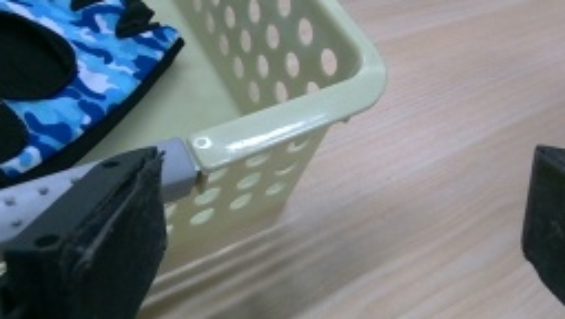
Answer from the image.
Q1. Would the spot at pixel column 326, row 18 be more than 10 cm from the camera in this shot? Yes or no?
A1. yes

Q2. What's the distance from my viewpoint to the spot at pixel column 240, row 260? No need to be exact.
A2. roughly 19 cm

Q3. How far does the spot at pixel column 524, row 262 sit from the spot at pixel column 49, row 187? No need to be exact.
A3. roughly 20 cm

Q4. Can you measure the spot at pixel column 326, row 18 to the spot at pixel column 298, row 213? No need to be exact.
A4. roughly 9 cm

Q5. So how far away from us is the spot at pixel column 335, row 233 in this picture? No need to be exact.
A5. roughly 20 cm

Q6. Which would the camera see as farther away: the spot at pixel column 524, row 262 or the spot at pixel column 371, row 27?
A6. the spot at pixel column 371, row 27

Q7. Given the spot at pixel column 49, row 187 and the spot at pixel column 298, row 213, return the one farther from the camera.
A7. the spot at pixel column 298, row 213

